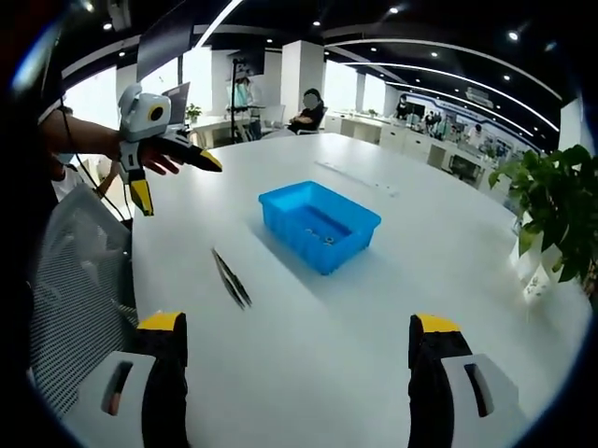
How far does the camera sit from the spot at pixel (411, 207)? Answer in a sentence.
The range from the camera to the spot at pixel (411, 207) is 43.2 centimetres.

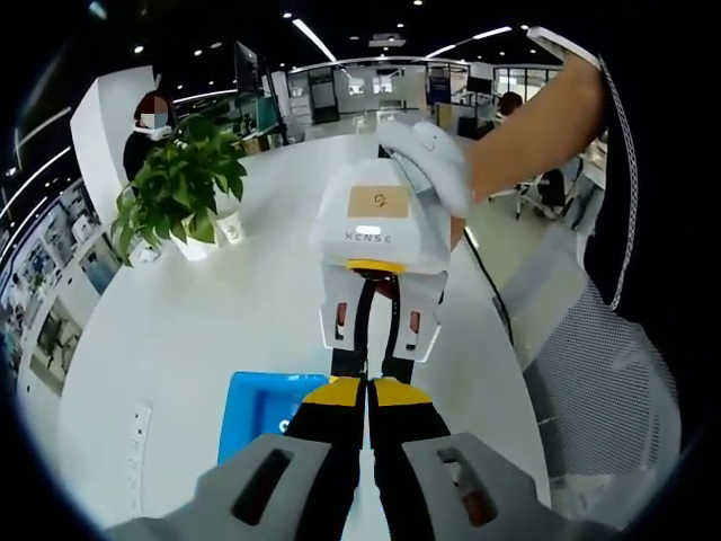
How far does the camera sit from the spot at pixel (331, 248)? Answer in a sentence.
The range from the camera to the spot at pixel (331, 248) is 10.7 centimetres.

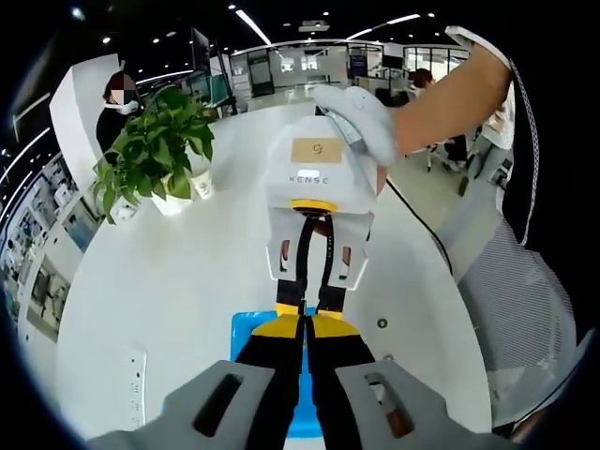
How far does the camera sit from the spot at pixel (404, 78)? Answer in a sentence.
The range from the camera to the spot at pixel (404, 78) is 347.5 centimetres.

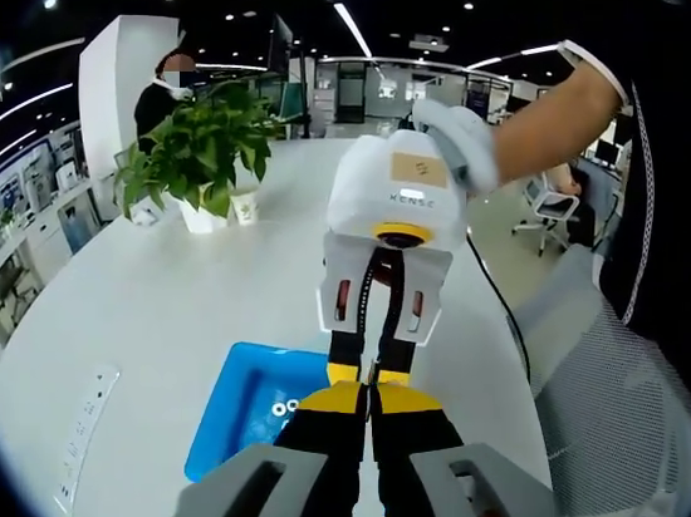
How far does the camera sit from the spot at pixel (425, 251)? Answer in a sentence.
The range from the camera to the spot at pixel (425, 251) is 16.7 centimetres.

